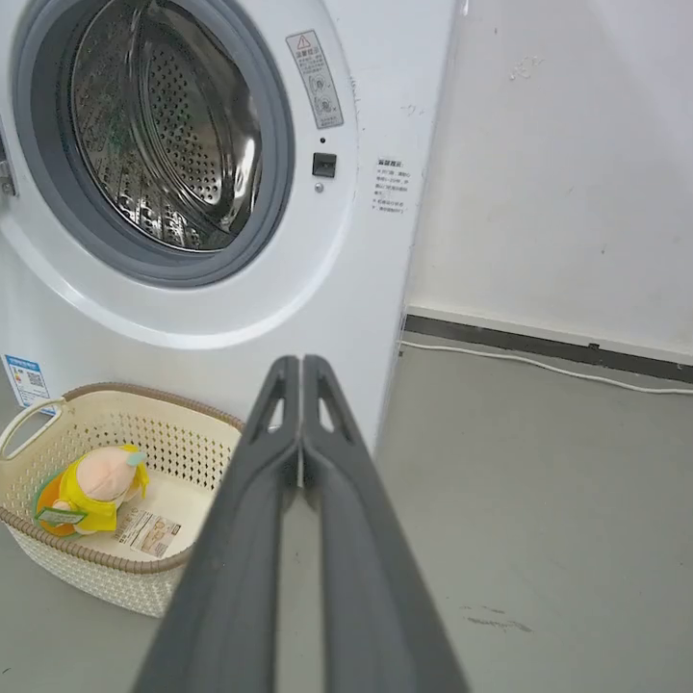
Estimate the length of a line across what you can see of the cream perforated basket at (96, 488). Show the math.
Real size ~ 25.2 cm
Endpoints: (59, 577), (138, 387)
Apparent size = sqrt((138 - 59)**2 + (577 - 387)**2) = 206 px
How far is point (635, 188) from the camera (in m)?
0.825
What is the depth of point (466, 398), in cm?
92.4
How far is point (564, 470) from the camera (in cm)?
77.4
